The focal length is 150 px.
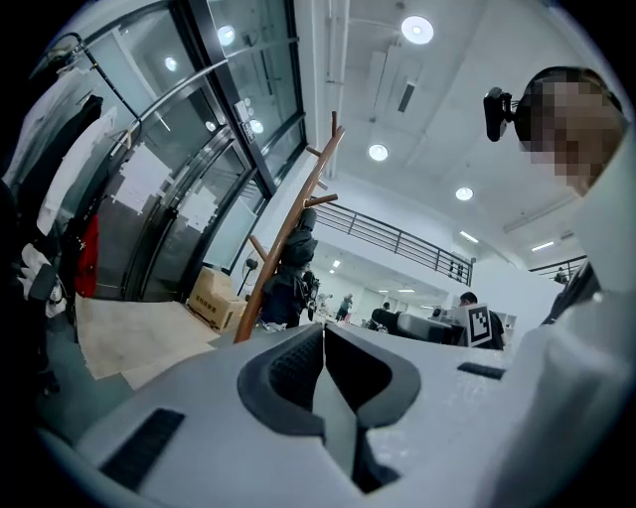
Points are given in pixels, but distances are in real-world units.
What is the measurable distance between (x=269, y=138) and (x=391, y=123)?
3.045 meters

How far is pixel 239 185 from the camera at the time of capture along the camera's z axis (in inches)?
82.87

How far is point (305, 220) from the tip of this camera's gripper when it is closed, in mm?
280

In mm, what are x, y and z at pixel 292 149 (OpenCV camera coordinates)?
(-682, -2575, 3269)

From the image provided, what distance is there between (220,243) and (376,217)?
4.011 metres

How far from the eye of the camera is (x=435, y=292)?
4.035 meters

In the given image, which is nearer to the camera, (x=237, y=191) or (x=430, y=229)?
(x=237, y=191)

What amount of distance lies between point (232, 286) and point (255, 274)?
0.536 metres

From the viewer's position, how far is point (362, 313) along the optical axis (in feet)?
21.749

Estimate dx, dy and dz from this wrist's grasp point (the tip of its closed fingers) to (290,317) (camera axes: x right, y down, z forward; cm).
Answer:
(-7.0, 8.5, 18.7)

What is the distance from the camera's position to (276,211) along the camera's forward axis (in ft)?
9.947

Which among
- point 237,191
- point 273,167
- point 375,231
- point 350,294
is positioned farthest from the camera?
point 350,294

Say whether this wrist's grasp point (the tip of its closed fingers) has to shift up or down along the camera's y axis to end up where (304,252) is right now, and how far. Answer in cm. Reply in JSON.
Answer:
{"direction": "up", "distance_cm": 5.3}

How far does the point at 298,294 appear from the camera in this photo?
303 millimetres

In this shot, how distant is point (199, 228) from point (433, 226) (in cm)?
601.1

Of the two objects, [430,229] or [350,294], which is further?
[350,294]

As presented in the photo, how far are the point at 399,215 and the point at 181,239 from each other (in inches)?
204.33

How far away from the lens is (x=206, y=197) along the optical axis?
5.350 feet

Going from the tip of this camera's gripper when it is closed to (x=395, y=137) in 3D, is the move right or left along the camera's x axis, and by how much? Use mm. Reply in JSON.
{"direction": "right", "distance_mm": 2007}

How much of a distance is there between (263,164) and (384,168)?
371.8 cm

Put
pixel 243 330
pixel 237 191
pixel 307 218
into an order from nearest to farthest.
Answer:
pixel 243 330 < pixel 307 218 < pixel 237 191

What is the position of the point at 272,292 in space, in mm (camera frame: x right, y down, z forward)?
(-99, 83, 300)

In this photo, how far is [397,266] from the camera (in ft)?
12.672

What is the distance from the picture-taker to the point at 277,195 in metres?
3.076

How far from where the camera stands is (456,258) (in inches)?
156.58

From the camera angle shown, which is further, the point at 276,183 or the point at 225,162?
the point at 276,183

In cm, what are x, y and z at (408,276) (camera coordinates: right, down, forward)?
(248.6, 67.0, 382.0)
